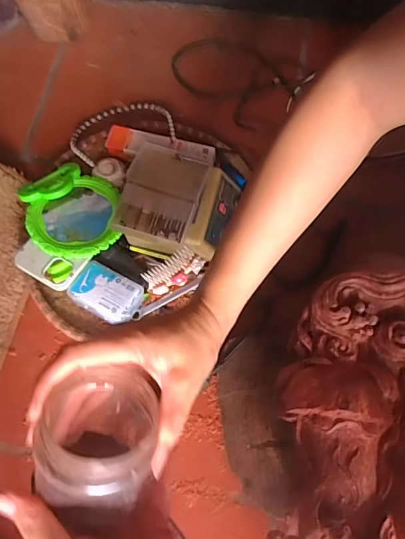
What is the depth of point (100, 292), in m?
0.527
